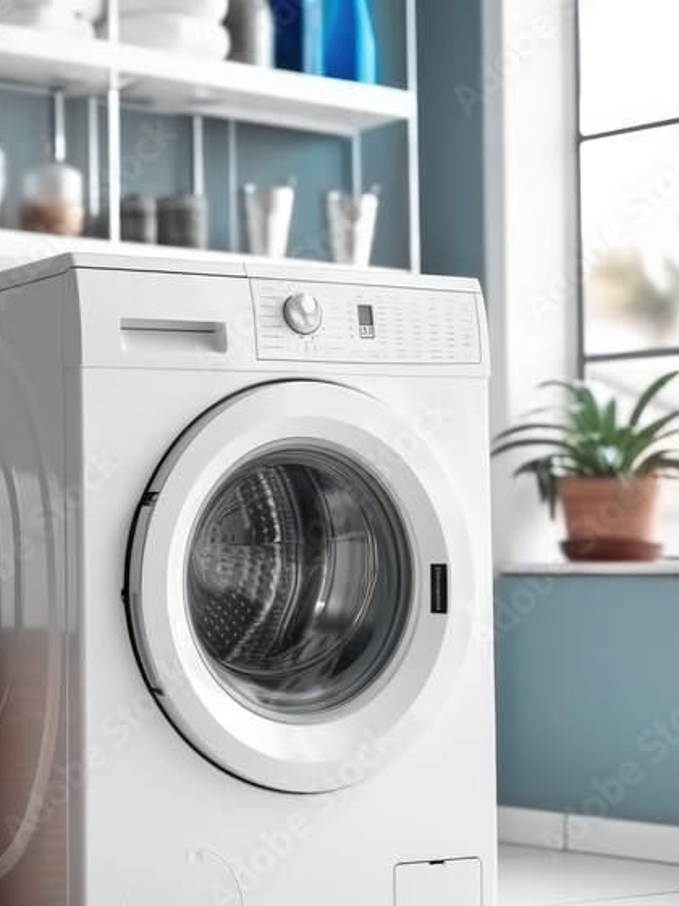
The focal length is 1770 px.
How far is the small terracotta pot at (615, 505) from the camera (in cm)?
352.1
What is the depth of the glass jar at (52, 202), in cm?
340.2
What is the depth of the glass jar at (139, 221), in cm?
353.9
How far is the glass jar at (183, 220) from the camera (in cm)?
359.8
